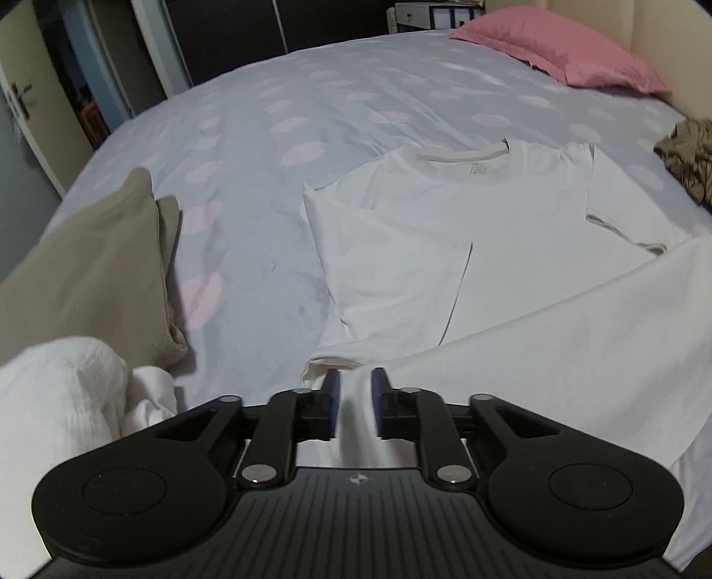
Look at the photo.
Range to the bed at (276,111)? Answer: 611 mm
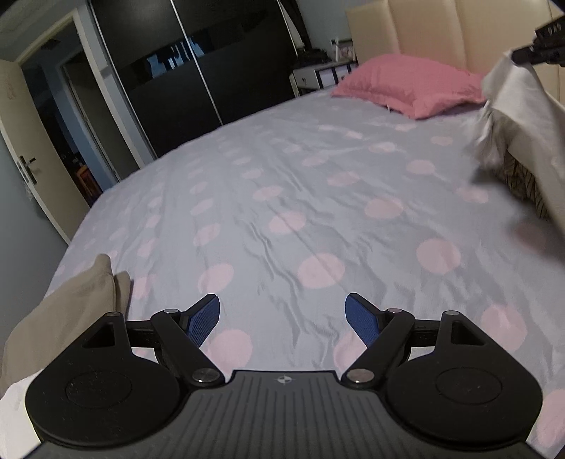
Range to the pink pillow at (409,88)? Answer: 806 mm
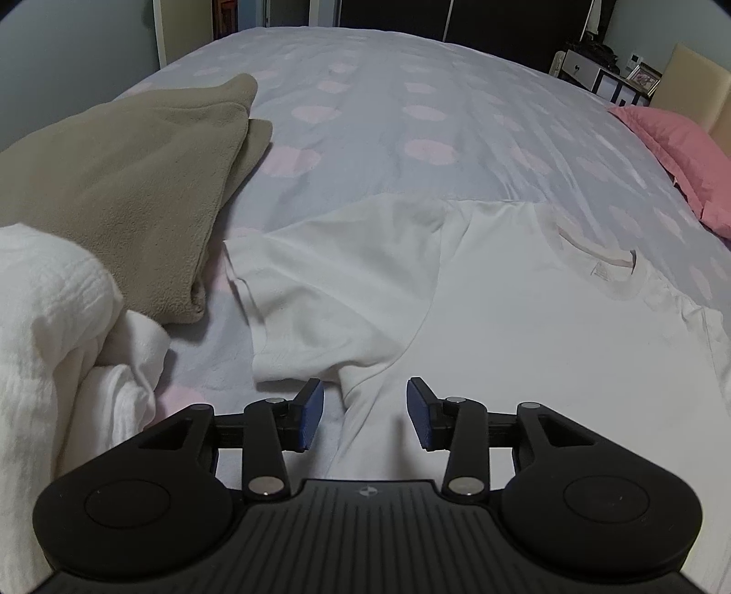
Range to the white T-shirt at (526,320)? Answer: 258 mm
